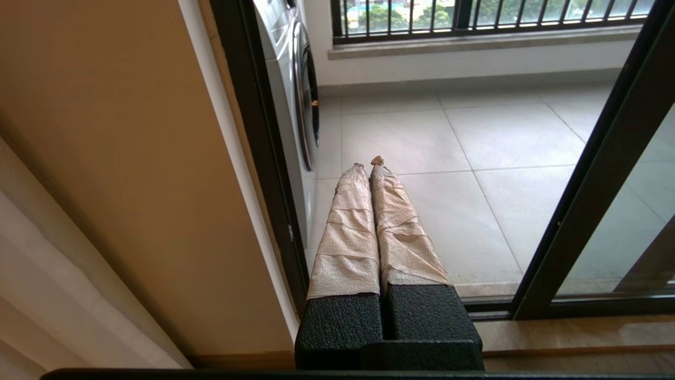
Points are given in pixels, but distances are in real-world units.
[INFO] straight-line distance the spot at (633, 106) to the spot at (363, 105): 1730 mm.
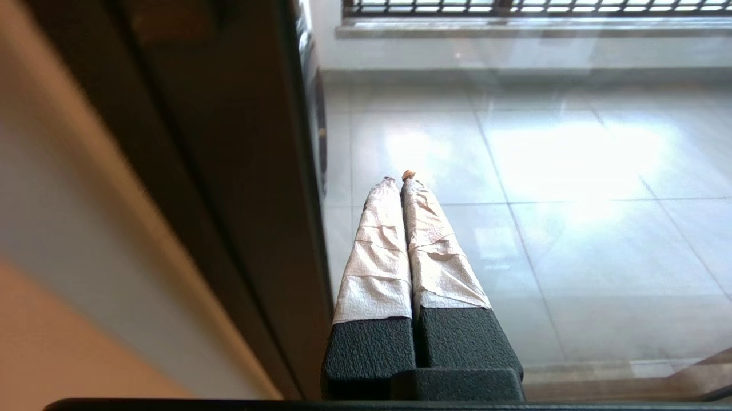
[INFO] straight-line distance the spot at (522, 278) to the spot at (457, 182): 495 mm.
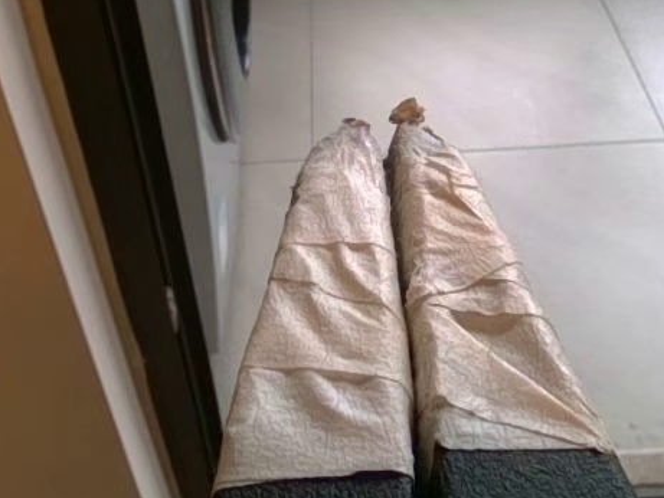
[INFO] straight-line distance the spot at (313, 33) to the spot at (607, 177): 728 mm.
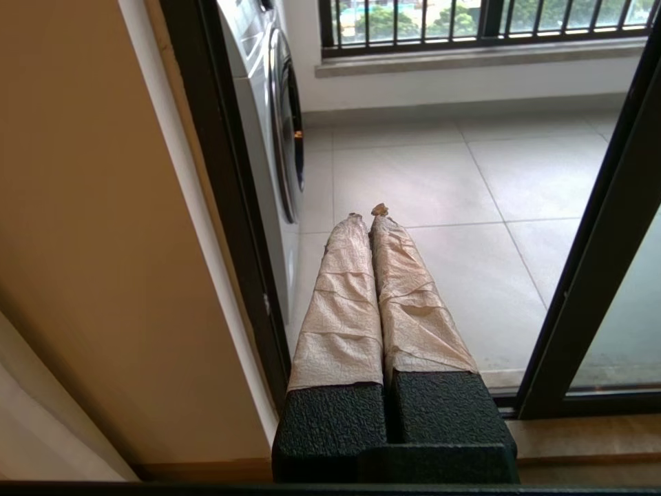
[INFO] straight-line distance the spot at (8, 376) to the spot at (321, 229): 1162 mm.
